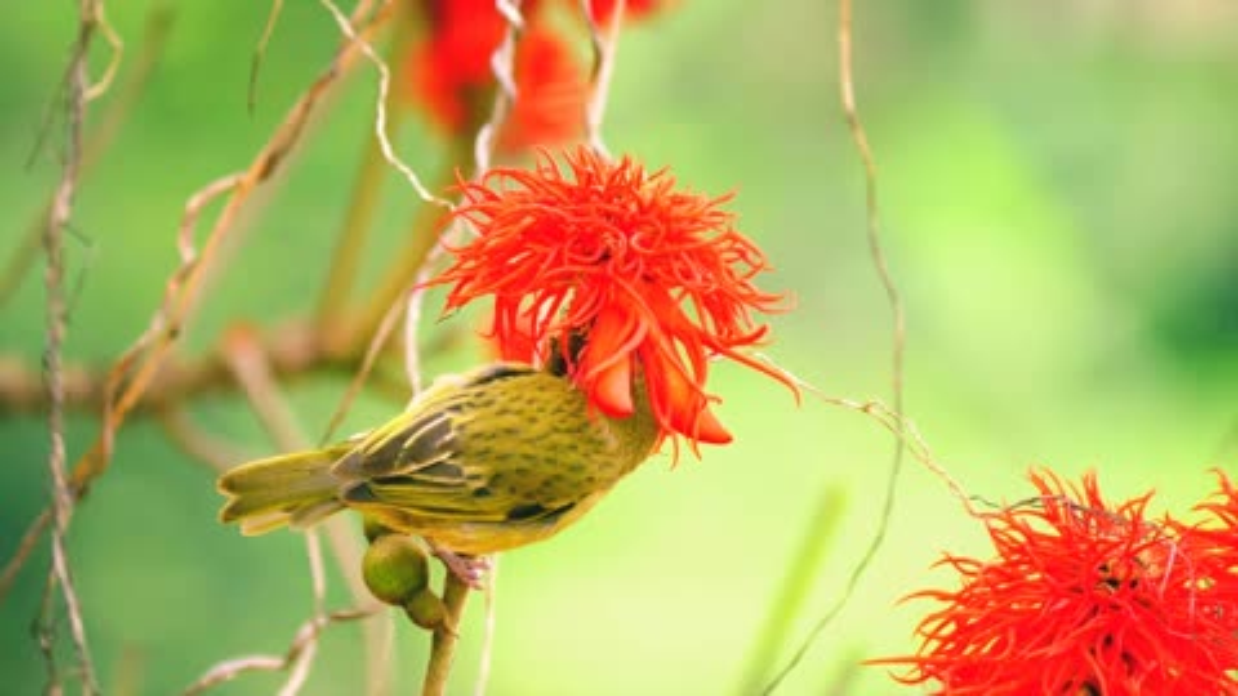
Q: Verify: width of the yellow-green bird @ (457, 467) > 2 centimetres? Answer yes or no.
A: Yes.
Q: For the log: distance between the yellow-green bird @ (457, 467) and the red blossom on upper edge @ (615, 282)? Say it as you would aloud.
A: Six centimetres.
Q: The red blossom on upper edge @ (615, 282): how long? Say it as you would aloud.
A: Ten centimetres.
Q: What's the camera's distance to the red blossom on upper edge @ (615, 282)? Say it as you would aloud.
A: Ninety-two centimetres.
